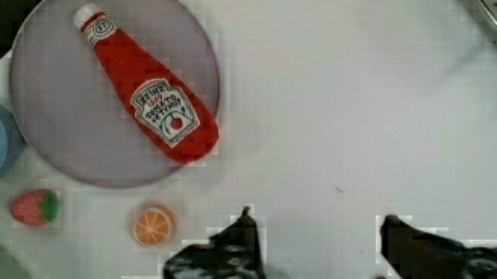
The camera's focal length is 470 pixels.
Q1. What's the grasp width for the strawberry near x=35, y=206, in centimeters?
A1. 5.3

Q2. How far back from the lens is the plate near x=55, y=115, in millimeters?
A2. 558

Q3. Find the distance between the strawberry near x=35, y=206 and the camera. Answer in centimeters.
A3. 54.6

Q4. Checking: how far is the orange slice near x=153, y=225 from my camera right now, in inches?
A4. 22.1

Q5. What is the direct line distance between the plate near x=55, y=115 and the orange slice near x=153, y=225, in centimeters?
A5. 17.5

